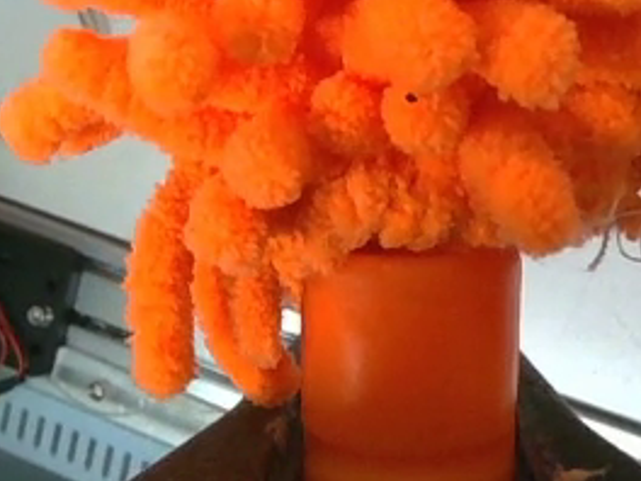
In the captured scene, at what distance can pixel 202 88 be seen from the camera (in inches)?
3.54

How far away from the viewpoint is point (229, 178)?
0.310 feet

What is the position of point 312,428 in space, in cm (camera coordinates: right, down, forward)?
(-0.1, 2.2, 11.2)

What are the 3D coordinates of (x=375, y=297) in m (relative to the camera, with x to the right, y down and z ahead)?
(0.006, 0.006, 0.102)

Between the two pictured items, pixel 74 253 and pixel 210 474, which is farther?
pixel 74 253

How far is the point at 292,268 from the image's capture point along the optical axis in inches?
4.00

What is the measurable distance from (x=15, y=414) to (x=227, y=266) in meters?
0.477

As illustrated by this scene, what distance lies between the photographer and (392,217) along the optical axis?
97 millimetres

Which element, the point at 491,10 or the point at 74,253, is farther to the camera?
the point at 74,253

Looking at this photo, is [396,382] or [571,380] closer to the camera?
[396,382]

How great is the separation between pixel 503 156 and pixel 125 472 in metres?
0.459

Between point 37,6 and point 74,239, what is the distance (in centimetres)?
12.3

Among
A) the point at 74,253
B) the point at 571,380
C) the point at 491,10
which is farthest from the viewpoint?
the point at 74,253

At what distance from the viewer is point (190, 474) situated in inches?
3.84

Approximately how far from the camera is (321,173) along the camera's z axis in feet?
0.317

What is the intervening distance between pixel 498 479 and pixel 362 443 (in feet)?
0.055

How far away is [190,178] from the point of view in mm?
104

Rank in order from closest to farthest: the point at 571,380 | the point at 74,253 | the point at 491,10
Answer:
the point at 491,10 < the point at 571,380 < the point at 74,253

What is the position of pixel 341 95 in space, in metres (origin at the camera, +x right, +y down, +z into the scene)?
(0.002, -0.014, 0.092)

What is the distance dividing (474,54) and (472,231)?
0.80 inches

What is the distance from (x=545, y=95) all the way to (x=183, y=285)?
1.74 inches

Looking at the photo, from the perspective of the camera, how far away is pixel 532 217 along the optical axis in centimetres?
9.0

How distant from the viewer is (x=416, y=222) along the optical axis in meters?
0.097
